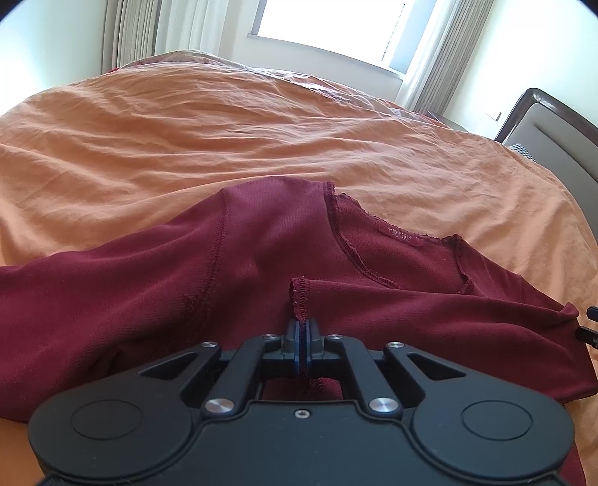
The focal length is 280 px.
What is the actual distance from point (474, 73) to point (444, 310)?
105.79 inches

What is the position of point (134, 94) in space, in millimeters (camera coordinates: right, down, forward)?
(-250, -244, 308)

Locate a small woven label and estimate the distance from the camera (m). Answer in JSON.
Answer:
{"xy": [401, 236], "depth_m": 0.274}

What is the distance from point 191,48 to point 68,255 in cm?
244.3

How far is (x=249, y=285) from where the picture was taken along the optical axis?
0.178 m

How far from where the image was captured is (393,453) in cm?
4.4

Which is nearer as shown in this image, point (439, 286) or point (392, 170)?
point (439, 286)

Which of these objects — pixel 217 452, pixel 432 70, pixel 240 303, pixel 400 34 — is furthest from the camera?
pixel 400 34

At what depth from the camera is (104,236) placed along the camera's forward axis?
0.186 m

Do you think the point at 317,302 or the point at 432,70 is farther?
the point at 432,70

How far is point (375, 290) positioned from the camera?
0.200m

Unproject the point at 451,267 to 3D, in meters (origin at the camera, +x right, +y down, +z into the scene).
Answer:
(0.159, 0.009, 0.271)

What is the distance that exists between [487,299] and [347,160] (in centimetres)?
23.5

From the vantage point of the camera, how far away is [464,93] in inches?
75.22

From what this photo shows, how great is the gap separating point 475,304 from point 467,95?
260.1 centimetres

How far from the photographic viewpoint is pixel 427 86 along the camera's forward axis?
201.1 centimetres

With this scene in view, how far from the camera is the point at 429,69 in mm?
1888

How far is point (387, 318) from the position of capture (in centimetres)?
18.2
